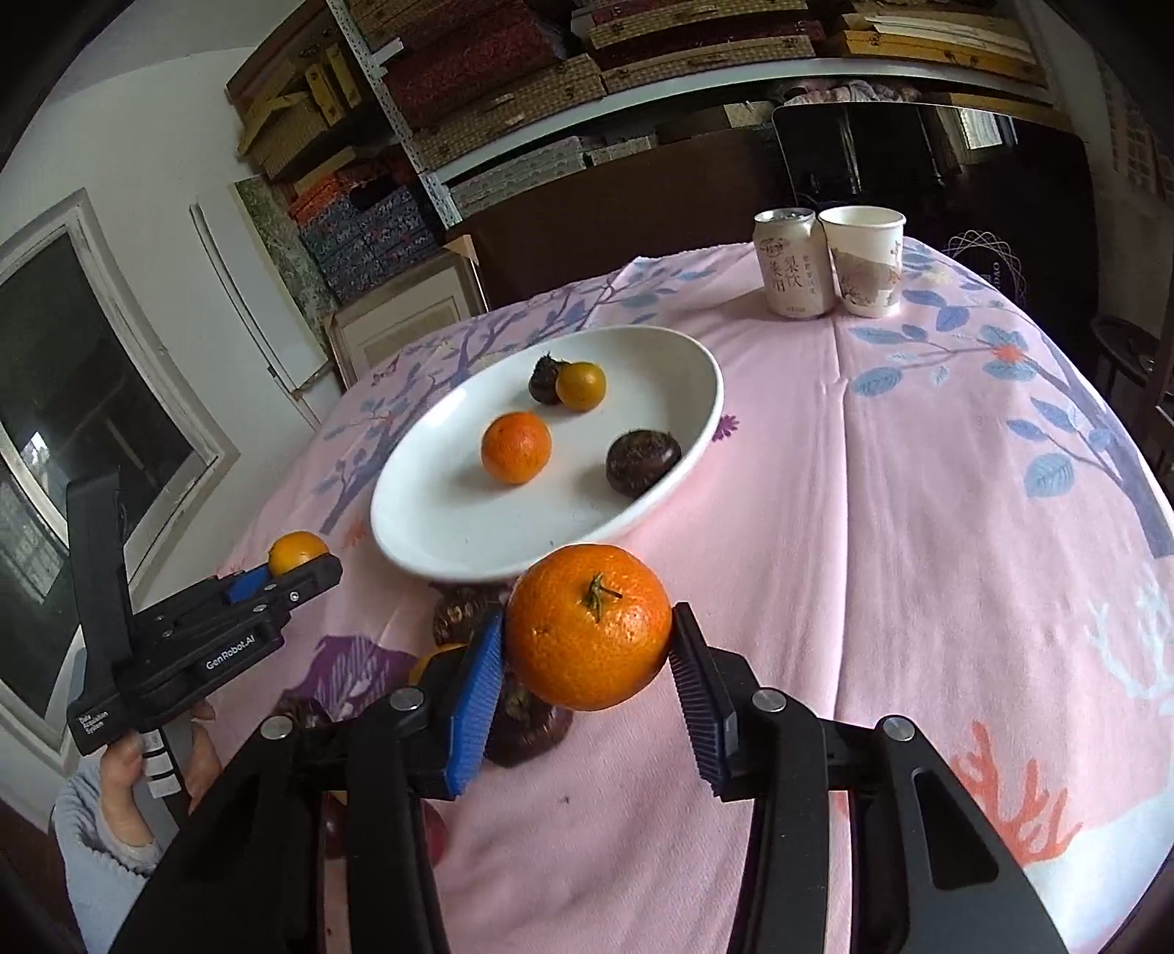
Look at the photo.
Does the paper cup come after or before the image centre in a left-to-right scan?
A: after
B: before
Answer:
A
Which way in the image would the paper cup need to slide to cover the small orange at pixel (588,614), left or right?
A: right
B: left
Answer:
B
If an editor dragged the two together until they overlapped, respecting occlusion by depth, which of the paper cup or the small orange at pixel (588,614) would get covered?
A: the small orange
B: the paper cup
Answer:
B
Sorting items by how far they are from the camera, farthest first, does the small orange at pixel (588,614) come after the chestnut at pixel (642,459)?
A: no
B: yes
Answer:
B
